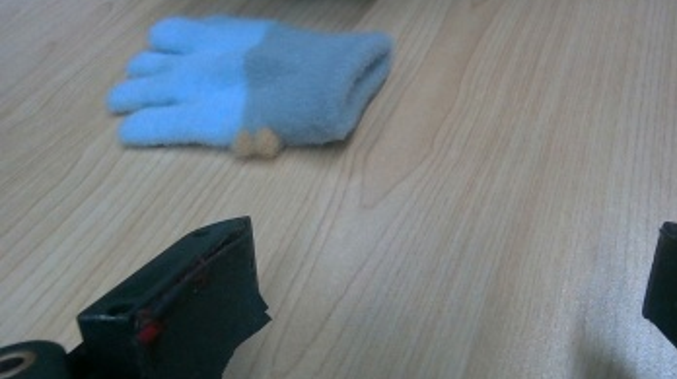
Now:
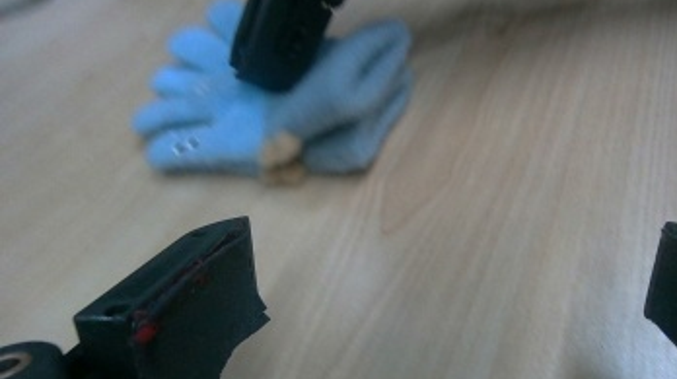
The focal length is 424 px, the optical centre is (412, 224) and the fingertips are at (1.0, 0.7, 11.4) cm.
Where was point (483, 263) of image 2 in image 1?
[465, 237]
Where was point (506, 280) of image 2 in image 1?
[489, 255]
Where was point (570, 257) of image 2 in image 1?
[554, 231]
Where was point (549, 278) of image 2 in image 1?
[532, 252]
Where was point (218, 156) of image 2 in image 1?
[194, 135]
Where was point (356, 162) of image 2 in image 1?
[334, 133]
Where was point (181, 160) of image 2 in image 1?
[155, 137]
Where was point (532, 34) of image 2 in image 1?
[518, 1]
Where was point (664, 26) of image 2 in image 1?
out of view
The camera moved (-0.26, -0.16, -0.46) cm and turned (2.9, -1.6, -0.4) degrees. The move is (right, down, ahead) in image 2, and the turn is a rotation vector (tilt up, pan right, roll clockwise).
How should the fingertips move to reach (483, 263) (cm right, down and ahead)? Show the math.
Same point in image 1: (465, 237)
Lens distortion: small
With the camera's turn undone = (465, 237) rotated by (-2.9, 1.6, 0.4) degrees = (477, 259)
Shift in x = 477 − 483 = -6 px, too small to triangulate
Estimated depth ≈ 13.6 cm
Right of the camera = (x − centre x) × depth / focal length = (483 − 412) × 13.6 / 424 = 2.3 cm
Down from the camera = (y − centre y) × depth / focal length = (263 − 224) × 13.6 / 424 = 1.3 cm
From the fingertips = (right, down, depth) − fingertips = (2.3, 1.3, 13.6) − (1.0, 0.7, 11.4) = (1.3, 0.6, 2.2) cm
Is that point where the fingertips would close? no
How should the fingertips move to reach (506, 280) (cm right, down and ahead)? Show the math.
Same point in image 1: (489, 255)
Lens distortion: small
With the camera's turn undone = (489, 255) rotated by (-2.9, 1.6, 0.4) degrees = (501, 277)
Shift in x = 501 − 506 = -5 px, too small to triangulate
Estimated depth ≈ 13.1 cm
Right of the camera = (x − centre x) × depth / focal length = (506 − 412) × 13.1 / 424 = 2.9 cm
Down from the camera = (y − centre y) × depth / focal length = (280 − 224) × 13.1 / 424 = 1.7 cm
From the fingertips = (right, down, depth) − fingertips = (2.9, 1.7, 13.1) − (1.0, 0.7, 11.4) = (1.9, 1.0, 1.7) cm
Is that point where the fingertips would close? maybe
